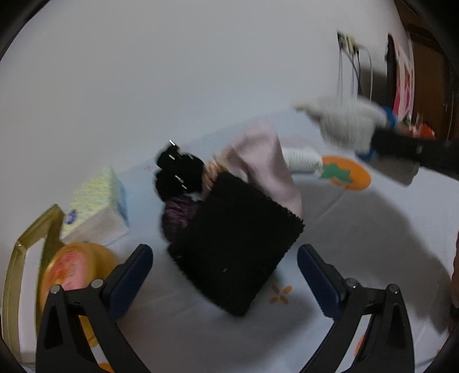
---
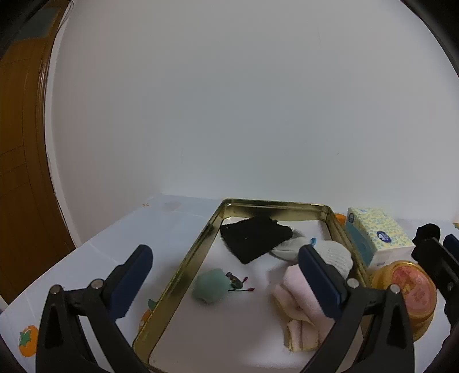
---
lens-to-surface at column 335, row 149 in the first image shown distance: 26.7 cm
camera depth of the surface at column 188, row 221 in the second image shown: 32.6 cm
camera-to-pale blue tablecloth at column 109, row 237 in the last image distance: 26.4 cm
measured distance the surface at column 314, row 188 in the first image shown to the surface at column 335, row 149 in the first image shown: 13.0 cm
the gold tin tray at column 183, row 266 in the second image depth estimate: 15.9 cm
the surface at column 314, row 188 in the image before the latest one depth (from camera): 19.7 cm
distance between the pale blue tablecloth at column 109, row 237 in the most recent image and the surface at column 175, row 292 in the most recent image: 21.6 cm
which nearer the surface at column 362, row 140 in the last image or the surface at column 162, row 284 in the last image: The surface at column 162, row 284 in the last image
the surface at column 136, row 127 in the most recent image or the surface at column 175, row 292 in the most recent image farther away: The surface at column 136, row 127 in the most recent image
